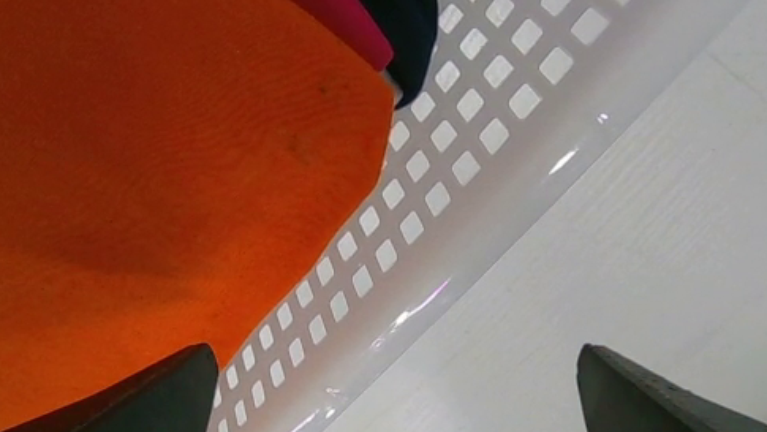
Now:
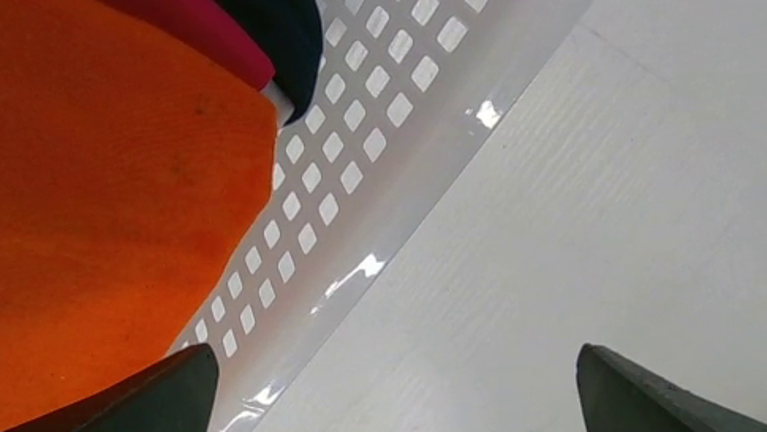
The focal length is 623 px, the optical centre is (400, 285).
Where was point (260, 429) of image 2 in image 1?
[306, 419]
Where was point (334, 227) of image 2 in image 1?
[444, 217]
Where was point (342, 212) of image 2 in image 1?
[454, 203]
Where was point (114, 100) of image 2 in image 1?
[243, 72]
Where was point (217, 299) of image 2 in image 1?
[307, 284]
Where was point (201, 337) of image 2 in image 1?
[287, 322]
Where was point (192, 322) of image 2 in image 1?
[277, 305]
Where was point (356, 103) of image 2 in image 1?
[473, 92]
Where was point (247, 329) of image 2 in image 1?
[339, 317]
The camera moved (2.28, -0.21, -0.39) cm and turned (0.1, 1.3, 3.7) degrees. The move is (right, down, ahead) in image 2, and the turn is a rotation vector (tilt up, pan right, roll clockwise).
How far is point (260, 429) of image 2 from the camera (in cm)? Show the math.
In image 1: (306, 419)
Lens distortion: small
With the camera's turn undone = (306, 419) rotated by (-0.1, -1.3, -3.7) degrees = (300, 427)
Shift in x = 300 − 260 = 40 px
Pixels from centre = 300 − 400 = -100 px
Depth = (focal length × move right − pixels from centre × move ahead) / shift = (623 × 2.28 − (-100) × (-0.39)) / 40 = (1420.44 − 39) / 40 = 1381.44 / 40 = 34.5 cm
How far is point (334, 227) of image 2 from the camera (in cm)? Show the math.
In image 1: (444, 217)
Lens distortion: small
With the camera's turn undone = (444, 217) rotated by (-0.1, -1.3, -3.7) degrees = (425, 216)
Shift in x = 425 − 334 = 91 px
Pixels from centre = 425 − 400 = 25 px
Depth = (focal length × move right − pixels from centre × move ahead) / shift = (623 × 2.28 − 25 × (-0.39)) / 91 = (1420.44 − (-9.75)) / 91 = 1430.19 / 91 = 15.7 cm
